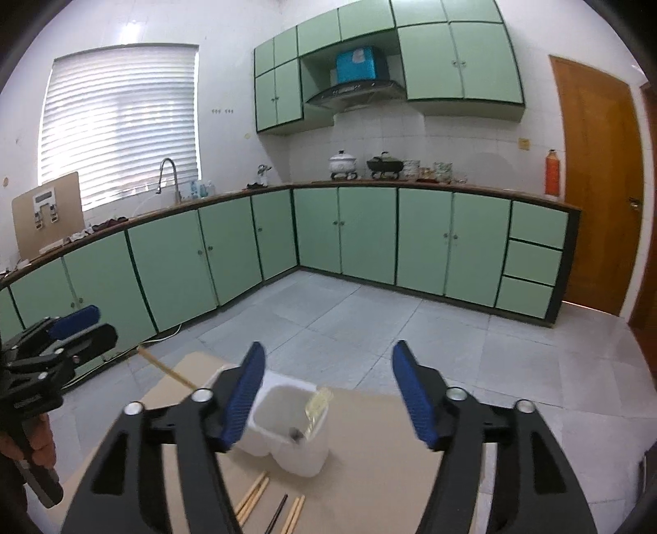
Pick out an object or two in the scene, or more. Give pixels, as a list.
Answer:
- wooden chopstick (164, 368)
- clear plastic utensil (316, 407)
- white two-compartment holder (288, 431)

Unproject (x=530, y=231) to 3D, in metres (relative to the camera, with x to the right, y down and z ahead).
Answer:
(1.117, -0.264, 1.044)

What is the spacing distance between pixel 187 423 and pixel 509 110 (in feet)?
6.111

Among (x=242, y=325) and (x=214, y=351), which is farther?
(x=242, y=325)

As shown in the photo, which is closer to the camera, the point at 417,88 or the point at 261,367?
the point at 261,367

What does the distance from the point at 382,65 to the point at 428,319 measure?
1.987 meters

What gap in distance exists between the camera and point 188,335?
1373 millimetres

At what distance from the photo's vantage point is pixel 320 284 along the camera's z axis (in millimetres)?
1987

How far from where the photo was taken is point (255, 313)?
1.608 m

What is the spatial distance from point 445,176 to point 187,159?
192.2 cm

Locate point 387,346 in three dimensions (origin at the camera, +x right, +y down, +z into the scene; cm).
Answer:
(29.8, 34.0, 122.4)

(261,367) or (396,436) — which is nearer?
(261,367)

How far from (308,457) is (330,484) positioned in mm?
71

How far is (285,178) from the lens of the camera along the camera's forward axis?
8.389 ft

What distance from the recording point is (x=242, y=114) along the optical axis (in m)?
1.918

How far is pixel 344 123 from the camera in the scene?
2017mm

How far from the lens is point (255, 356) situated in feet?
0.352

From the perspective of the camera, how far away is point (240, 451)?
0.282 m
